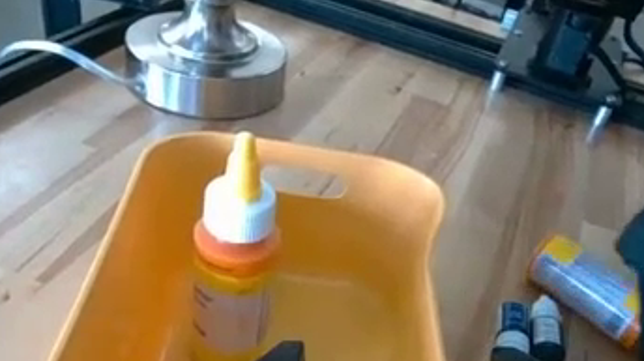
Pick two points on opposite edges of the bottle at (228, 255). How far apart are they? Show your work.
Physical size ≈ 3.1 cm
Opposite edges: (195, 255), (273, 256)
Size in pixels = sqrt((273 - 195)^2 + (256 - 255)^2) = 78 px
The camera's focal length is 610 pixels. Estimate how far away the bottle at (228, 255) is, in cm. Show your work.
Distance from the camera = focal length * physical size / size in pixels = 610 * 3.1 / 78 = 24.2 cm
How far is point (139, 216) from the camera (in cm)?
26.2
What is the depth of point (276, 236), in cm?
24.8
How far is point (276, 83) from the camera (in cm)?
48.8
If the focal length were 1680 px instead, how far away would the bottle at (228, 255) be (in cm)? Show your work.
Distance from the camera = focal length * physical size / size in pixels = 1680 * 3.1 / 78 = 66.8 cm
